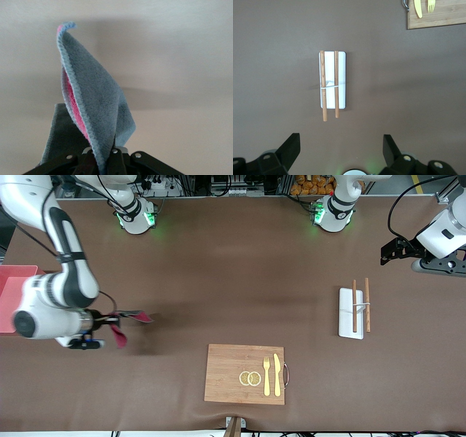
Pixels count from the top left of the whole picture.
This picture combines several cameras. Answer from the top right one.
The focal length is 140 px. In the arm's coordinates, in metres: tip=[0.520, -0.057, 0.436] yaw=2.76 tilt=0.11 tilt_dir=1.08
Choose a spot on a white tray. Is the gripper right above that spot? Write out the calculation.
White tray: at (342, 78)
Going straight down, the gripper lands at: (349, 83)
Gap right in the image ≈ -0.026 m
Gap up in the image ≈ 0.024 m
Image right, in the arm's axes = (cos(yaw), sin(yaw)) = (cos(2.76), sin(2.76)) = (-0.928, 0.372)
Image up, in the arm's axes = (-sin(yaw), cos(yaw)) = (-0.372, -0.928)
Move = gap right * image right + gap up * image up = -0.026 * (-0.928, 0.372) + 0.024 * (-0.372, -0.928) = (0.015, -0.032) m
Target = tip + move = (0.520, -0.057) + (0.015, -0.032) = (0.535, -0.089) m
Distance to move = sqrt(0.015^2 + (-0.032)^2) = 0.035 m
Lined up (within 0.02 m)? 0.035 >= 0.02, so no
